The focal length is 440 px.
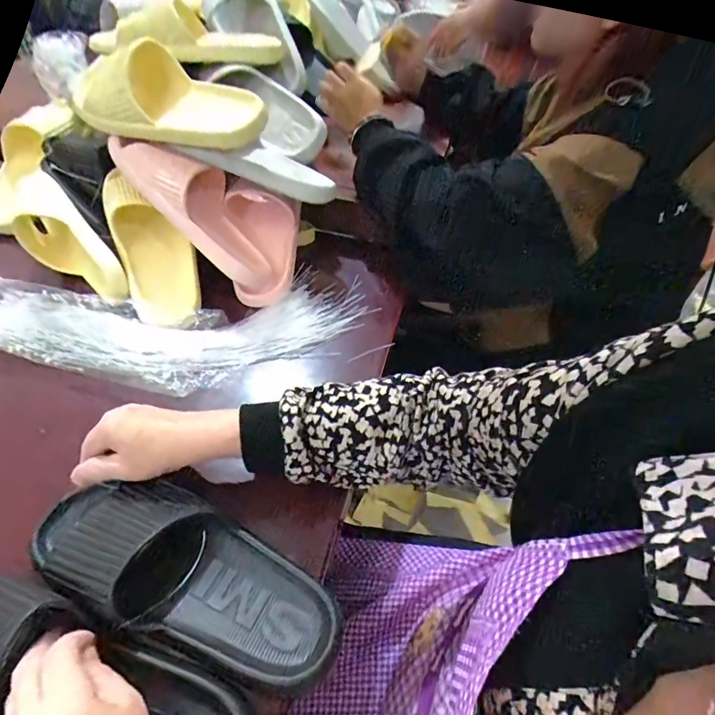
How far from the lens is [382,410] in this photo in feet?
1.254

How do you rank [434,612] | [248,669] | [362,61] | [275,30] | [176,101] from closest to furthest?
[248,669]
[434,612]
[176,101]
[275,30]
[362,61]

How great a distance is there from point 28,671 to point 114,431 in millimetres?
166

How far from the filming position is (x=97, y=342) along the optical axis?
52.1 cm

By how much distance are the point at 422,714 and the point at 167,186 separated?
60.8 cm

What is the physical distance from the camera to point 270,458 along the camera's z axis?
432 mm

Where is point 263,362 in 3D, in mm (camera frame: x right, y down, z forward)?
(-116, 6, 544)

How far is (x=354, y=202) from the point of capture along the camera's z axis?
0.680m

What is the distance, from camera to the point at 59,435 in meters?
0.476

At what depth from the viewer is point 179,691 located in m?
0.314

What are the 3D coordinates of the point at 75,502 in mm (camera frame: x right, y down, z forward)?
(-253, 130, 398)

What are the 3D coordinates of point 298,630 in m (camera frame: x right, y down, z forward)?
(-0.046, 0.210, 0.341)

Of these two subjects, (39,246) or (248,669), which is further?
(39,246)

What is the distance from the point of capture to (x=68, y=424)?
1.577ft

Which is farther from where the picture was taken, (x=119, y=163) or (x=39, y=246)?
(x=39, y=246)

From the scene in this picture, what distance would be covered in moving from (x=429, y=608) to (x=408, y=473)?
232mm

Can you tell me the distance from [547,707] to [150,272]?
0.576 meters

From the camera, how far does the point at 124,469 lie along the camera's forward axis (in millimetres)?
374

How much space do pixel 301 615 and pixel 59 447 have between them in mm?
318

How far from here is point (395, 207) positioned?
0.676 metres

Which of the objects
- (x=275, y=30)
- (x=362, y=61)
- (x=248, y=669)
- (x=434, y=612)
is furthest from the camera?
(x=362, y=61)

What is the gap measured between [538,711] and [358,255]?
0.606m

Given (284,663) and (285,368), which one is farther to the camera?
(285,368)
